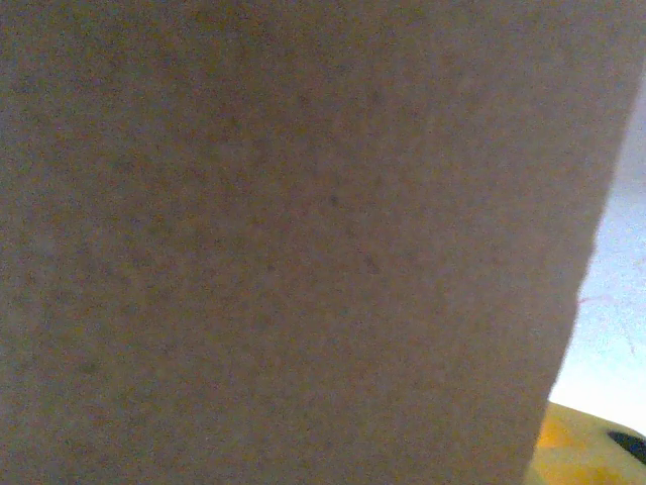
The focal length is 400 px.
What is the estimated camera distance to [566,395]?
18.3 cm

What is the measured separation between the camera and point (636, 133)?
96 millimetres

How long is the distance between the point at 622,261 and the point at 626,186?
26mm

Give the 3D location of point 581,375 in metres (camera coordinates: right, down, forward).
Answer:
(0.110, 0.056, 0.165)

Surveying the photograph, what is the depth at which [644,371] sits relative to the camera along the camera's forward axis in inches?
5.27

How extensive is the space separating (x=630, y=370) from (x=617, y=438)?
103mm

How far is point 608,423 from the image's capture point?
65 mm

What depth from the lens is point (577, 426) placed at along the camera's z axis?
0.208 ft

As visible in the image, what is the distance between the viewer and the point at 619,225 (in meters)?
0.113

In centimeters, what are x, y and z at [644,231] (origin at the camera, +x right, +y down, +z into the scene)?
(8.8, -0.3, 10.7)

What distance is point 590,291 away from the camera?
0.137 metres

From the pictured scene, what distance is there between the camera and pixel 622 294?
12.5cm
